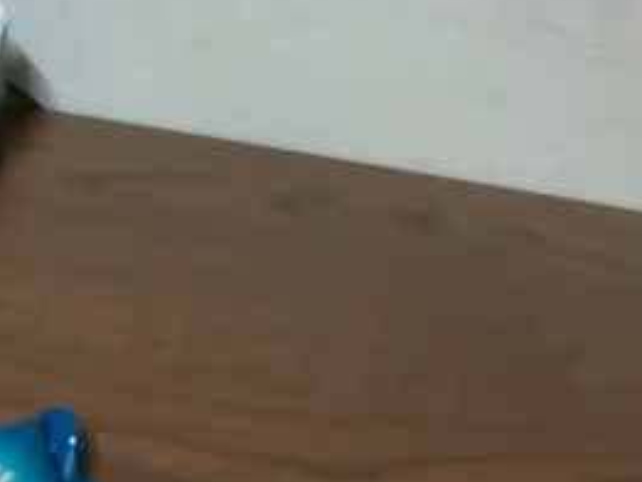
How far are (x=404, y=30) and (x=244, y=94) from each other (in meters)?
0.124

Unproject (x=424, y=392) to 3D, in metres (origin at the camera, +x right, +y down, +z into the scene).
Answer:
(0.049, 0.074, 0.390)

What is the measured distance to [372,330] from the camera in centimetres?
42.6

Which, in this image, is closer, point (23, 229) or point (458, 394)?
point (458, 394)

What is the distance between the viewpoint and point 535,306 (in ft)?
1.581

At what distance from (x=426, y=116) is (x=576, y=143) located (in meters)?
0.115

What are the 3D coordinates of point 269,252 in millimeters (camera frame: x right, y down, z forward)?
(-32, 7, 478)

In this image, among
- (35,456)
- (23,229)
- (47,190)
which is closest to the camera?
(35,456)

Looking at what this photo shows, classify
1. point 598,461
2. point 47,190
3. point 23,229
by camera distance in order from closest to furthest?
point 598,461, point 23,229, point 47,190

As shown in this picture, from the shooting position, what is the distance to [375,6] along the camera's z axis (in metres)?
0.566

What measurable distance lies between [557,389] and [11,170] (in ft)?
1.161

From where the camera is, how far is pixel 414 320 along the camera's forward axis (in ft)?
1.454

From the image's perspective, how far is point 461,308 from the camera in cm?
46.3

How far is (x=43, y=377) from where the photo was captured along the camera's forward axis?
34.6cm

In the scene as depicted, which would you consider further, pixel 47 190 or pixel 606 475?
pixel 47 190

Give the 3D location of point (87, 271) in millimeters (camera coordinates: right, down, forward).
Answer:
(-127, 17, 423)

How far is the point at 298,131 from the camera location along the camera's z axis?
2.002 ft

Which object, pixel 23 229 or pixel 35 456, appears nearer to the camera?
pixel 35 456

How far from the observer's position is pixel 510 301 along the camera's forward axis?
1.581 feet

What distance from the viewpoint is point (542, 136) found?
2.008ft

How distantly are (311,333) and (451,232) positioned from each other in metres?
0.168

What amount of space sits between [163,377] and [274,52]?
298 mm

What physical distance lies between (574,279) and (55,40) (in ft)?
1.307
